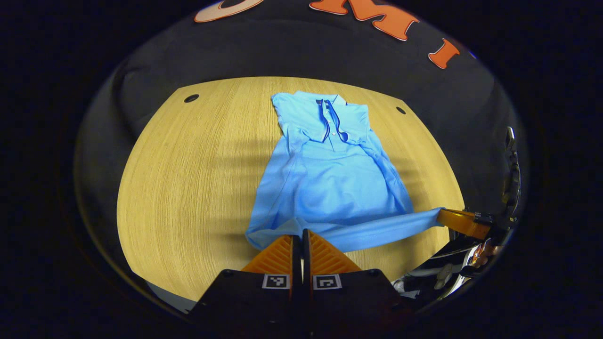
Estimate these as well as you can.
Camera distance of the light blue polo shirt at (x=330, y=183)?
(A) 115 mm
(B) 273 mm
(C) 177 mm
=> B
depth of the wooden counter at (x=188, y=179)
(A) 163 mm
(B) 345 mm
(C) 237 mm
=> C
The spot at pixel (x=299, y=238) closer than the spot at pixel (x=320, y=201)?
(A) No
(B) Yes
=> B
